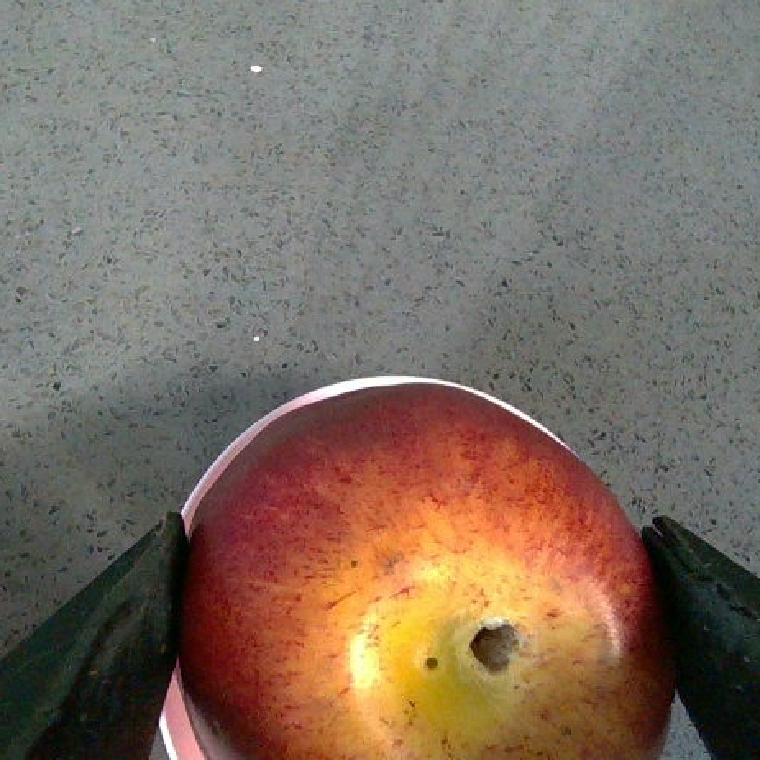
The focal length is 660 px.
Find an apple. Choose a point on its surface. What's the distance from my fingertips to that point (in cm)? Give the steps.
Where the fingertips would meet: at (406, 540), depth ≈ 10.2 cm
Apple: at (424, 606), depth ≈ 7.8 cm
Forward = object depth - fingertip depth = 7.8 - 10.2 = -2.4 cm
Right of the fingertips ≈ 0.0 cm
Down from the fingertips ≈ 0.3 cm
Distance = √(forward² + right² + down²) = √((-2.4)² + 0.0² + 0.3²) = 2.4 cm
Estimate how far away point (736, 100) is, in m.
0.323
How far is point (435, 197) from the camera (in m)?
0.253
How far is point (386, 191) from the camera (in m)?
0.249
